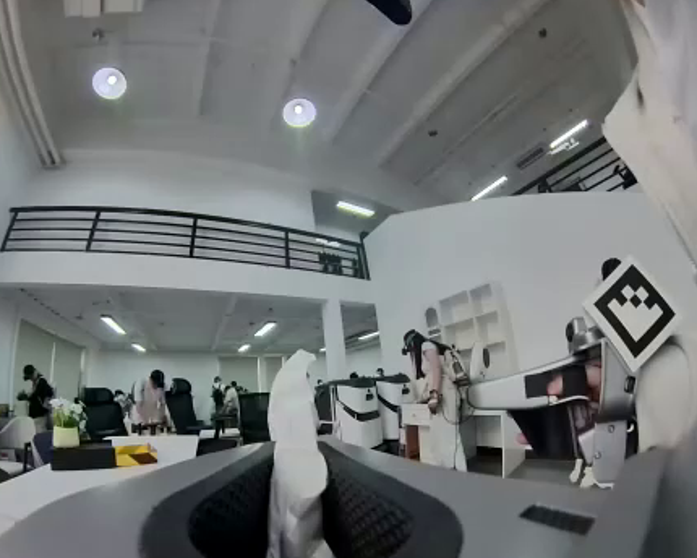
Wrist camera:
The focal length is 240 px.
What is the depth value of point (474, 450)? (Unit: m) Answer in JSON. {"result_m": 2.40}
what's the real distance point (419, 240) to point (96, 407)
(Unit: m) Answer in JSON. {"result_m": 4.47}
Distance of point (109, 309) relative to point (474, 450)? (Unit: m) Answer in JSON. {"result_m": 6.06}
